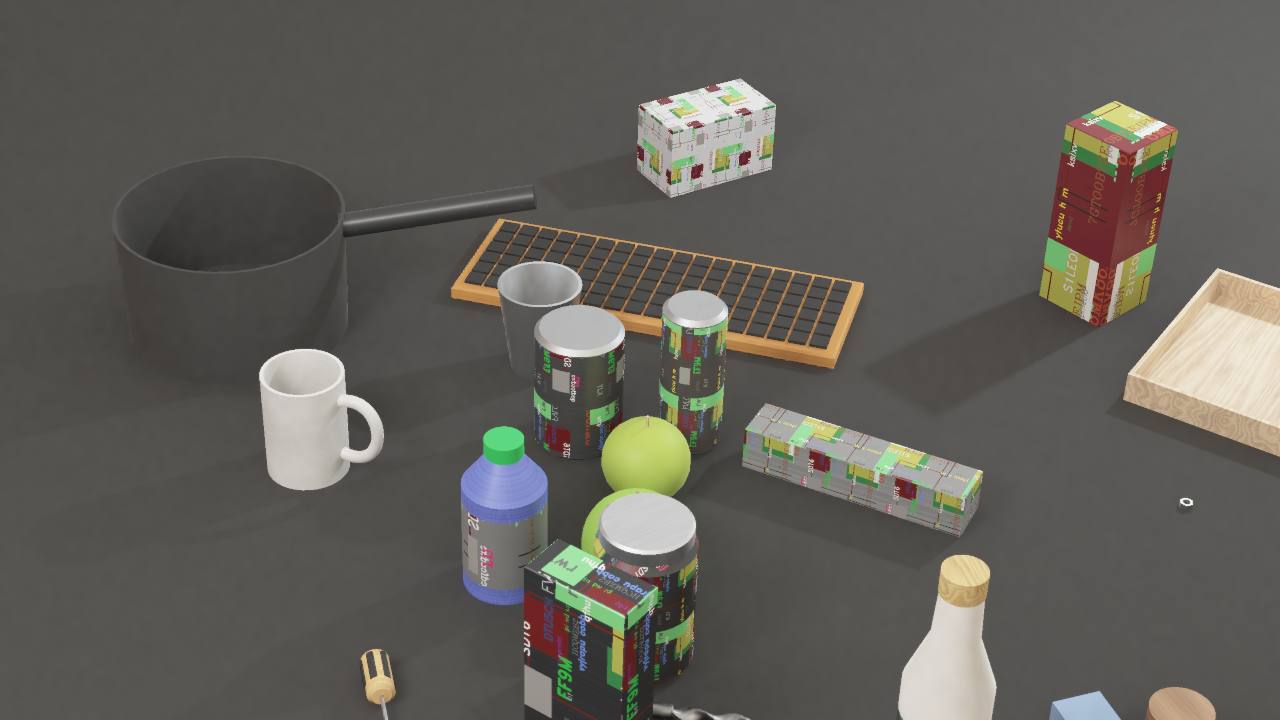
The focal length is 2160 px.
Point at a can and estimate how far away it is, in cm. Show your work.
Location: (578, 380)
Edges: (579, 305), (579, 459)
Size in pixels = 459 − 305 = 154 px
Real size ≈ 12.7 cm
Depth = focal length × real size ÷ size in pixels = 2160 × 12.7 ÷ 154 = 178.1 cm
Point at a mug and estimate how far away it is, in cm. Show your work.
Location: (311, 420)
Edges: (316, 350), (328, 485)
Size in pixels = √((328 − 316)² + (485 − 350)²) = 136 px
Real size ≈ 10.9 cm
Depth = focal length × real size ÷ size in pixels = 2160 × 10.9 ÷ 136 = 173.1 cm
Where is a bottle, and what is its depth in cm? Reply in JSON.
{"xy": [952, 651], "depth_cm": 134.0}
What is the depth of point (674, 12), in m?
2.49
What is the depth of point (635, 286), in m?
1.98
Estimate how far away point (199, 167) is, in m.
1.95
